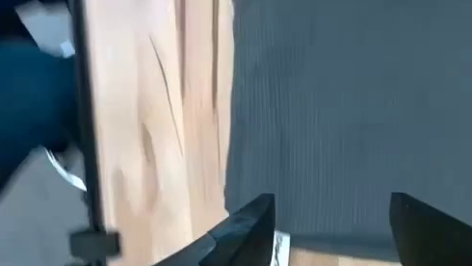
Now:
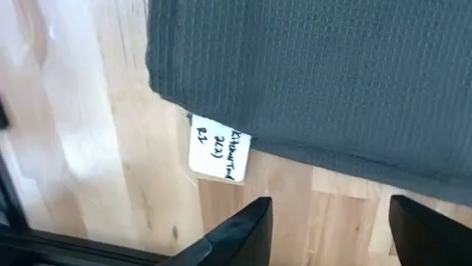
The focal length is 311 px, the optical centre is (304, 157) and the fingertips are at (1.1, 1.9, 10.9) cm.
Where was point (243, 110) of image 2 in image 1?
[283, 214]
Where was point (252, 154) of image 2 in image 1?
[292, 252]
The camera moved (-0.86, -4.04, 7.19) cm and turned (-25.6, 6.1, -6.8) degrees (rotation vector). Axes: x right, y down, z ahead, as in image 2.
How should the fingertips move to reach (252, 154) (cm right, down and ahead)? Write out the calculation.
In image 1: (292, 252)
Lens distortion: small
With the camera's turn undone = (292, 252) rotated by (25.6, -6.1, 6.8) degrees = (256, 106)
Shift in y = 106 - 154 = -48 px
Pixels from centre = 106 - 157 = -51 px
Depth = (focal length · move down - pixels from centre · move ahead) / shift = (311 · (-4.04) - (-51) · 7.19) / (-48) = (-1256.44 - (-366.69)) / (-48) = -889.75 / (-48) = 18.5 cm
Right of the camera = (x - centre x) · depth / focal length = (252 - 304) · 18.5 / 311 = -3.1 cm
Down from the camera = (y - centre y) · depth / focal length = (154 - 157) · 18.5 / 311 = -0.2 cm
From the fingertips = (right, down, depth) - fingertips = (-3.1, -0.2, 18.5) - (1.1, 1.9, 10.9) = (-4.2, -2.1, 7.6) cm
Would closing now pinch that exact spot? no
